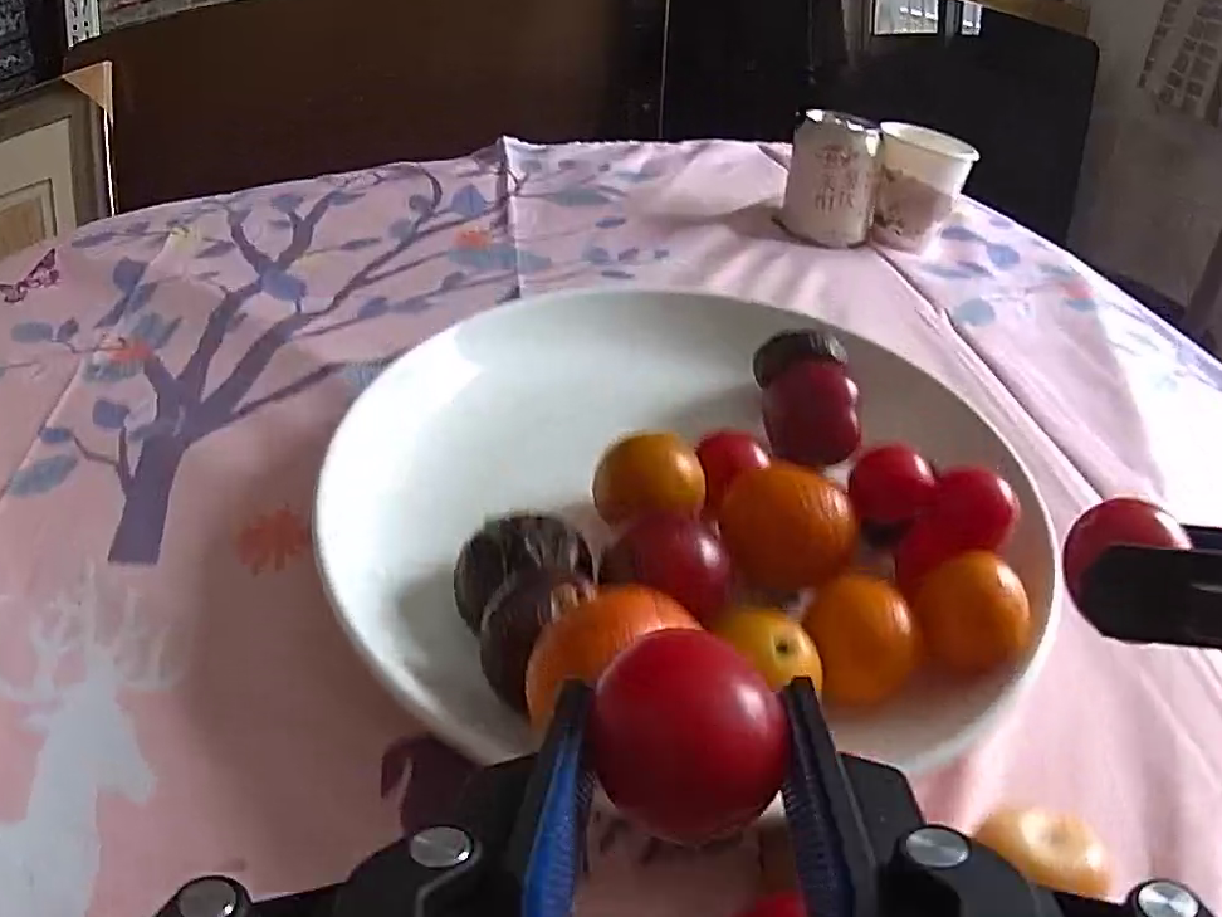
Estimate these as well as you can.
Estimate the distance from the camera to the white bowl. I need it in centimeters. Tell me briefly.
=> The depth is 26.6 cm.
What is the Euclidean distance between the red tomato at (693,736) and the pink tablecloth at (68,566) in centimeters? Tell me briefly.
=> Around 27.0 cm.
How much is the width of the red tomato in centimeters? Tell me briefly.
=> I'd say 3.1 cm.
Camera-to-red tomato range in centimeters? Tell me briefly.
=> 10.3 cm from the camera.
